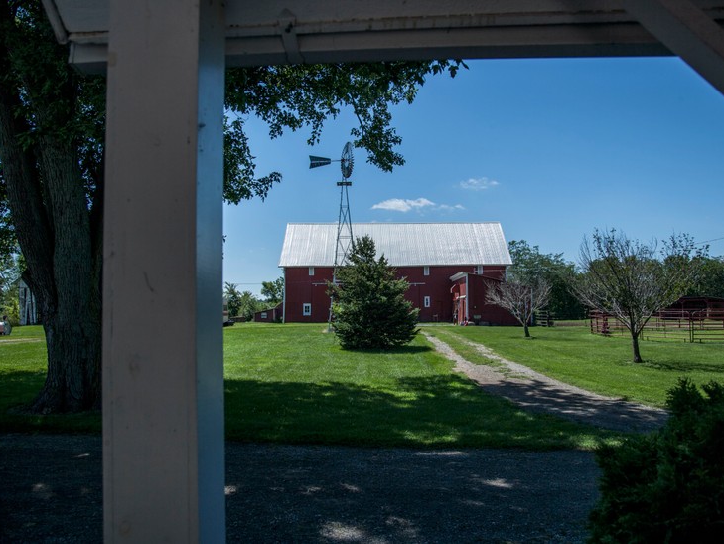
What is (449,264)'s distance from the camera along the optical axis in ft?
146

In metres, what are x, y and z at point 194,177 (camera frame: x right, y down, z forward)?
(-0.48, -0.27, 1.50)

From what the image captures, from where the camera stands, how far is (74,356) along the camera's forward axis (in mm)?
8080

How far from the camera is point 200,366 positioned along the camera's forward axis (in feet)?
4.94

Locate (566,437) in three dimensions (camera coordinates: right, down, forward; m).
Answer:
(2.67, 2.15, 6.70)

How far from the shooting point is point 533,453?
608cm

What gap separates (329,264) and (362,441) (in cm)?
3872

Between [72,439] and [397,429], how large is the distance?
4.18m

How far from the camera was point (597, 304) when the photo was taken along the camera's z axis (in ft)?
54.2

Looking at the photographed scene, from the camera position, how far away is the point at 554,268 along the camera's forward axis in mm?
69855

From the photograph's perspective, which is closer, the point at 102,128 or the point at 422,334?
the point at 102,128

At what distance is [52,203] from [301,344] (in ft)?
44.5

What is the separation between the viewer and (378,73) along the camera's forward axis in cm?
635

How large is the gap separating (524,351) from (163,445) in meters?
18.2

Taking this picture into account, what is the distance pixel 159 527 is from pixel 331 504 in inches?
124

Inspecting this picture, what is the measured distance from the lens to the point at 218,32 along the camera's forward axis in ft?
5.79

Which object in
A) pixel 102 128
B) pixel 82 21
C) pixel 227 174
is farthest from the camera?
pixel 227 174

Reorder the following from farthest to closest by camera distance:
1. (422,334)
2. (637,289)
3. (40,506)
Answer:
(422,334) > (637,289) > (40,506)

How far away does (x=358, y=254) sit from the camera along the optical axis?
20038 millimetres

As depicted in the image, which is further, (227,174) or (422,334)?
(422,334)

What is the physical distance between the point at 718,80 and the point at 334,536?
351 cm

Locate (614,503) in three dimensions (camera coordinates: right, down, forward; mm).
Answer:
(983, 902, 2000)

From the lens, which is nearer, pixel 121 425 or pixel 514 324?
pixel 121 425
